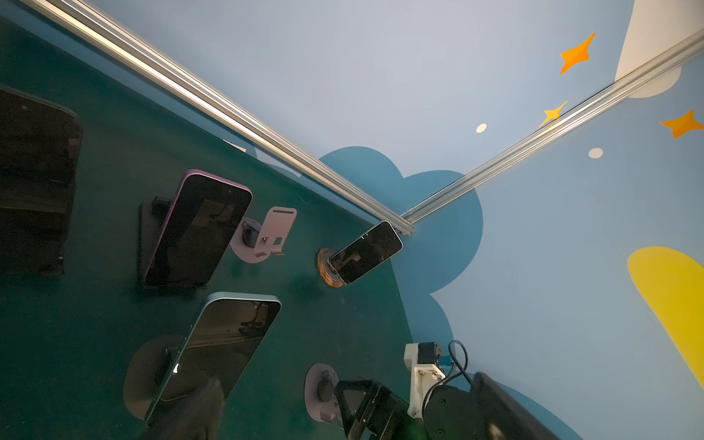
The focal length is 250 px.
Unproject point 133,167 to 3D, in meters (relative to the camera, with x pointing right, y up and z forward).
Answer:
(-0.293, 0.098, 0.338)

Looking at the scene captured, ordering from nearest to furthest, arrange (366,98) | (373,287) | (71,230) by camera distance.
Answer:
(71,230) < (366,98) < (373,287)

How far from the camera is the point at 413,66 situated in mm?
448

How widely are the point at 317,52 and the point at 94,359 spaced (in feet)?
1.542

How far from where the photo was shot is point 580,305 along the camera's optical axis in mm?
549

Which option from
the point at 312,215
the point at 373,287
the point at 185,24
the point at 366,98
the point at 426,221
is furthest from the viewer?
the point at 426,221

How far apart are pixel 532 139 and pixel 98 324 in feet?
2.970

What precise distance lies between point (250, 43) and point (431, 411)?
20.03 inches

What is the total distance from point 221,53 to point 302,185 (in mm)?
291

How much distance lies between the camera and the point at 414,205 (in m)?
0.820

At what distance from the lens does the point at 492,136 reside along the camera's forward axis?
0.632m

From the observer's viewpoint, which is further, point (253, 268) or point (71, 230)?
point (253, 268)

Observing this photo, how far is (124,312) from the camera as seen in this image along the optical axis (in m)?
0.269

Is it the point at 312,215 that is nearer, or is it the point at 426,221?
the point at 312,215

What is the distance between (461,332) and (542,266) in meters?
0.256

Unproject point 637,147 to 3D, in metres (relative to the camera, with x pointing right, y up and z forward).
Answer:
(0.643, 0.200, 0.544)

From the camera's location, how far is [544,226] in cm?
61.8

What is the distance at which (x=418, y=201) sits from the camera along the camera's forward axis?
801 mm

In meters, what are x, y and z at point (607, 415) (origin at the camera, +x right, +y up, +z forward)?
(0.526, -0.321, 0.491)

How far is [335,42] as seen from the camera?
0.394 metres

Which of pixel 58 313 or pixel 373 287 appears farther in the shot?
pixel 373 287

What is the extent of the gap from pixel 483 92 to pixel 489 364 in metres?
0.603

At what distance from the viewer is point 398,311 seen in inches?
28.48
